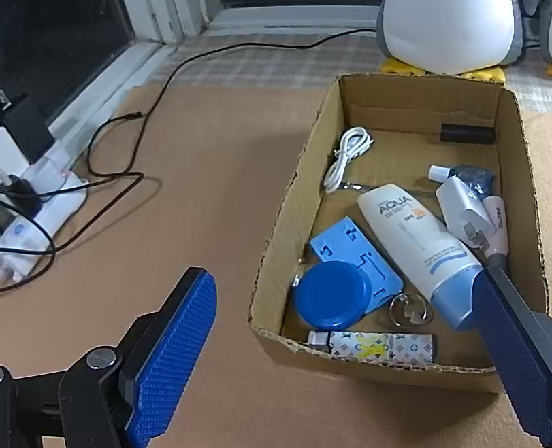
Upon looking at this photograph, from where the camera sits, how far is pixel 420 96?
14.25 inches

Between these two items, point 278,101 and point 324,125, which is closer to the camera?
point 324,125

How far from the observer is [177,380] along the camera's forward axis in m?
0.095

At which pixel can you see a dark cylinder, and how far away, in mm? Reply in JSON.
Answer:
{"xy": [465, 134], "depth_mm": 356}

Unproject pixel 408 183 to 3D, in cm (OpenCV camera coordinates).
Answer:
(11.3, -3.4, 34.6)

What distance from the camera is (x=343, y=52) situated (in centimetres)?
52.1

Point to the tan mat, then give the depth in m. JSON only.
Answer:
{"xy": [216, 185], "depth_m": 0.402}

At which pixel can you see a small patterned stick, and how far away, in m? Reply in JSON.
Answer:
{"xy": [380, 345], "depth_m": 0.259}

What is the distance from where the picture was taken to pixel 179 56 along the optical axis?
1.950 ft

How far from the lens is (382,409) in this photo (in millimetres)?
246

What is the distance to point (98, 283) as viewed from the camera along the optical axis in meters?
0.355

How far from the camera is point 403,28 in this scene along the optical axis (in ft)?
1.378

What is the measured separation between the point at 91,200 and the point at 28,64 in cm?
20.4

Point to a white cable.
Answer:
(345, 156)

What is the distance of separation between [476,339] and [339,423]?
0.350ft

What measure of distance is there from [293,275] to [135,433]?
9.55 inches

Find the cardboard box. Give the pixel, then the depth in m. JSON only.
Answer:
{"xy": [516, 145], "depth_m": 0.294}

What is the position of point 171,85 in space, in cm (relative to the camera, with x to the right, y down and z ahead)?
(-14.9, -18.5, 54.2)

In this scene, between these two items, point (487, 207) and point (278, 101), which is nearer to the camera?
point (487, 207)

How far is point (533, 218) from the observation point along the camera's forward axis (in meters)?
0.236

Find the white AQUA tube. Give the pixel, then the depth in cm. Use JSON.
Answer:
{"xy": [420, 240], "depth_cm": 27.8}

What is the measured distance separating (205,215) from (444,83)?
0.251 meters

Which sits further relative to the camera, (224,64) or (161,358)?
(224,64)
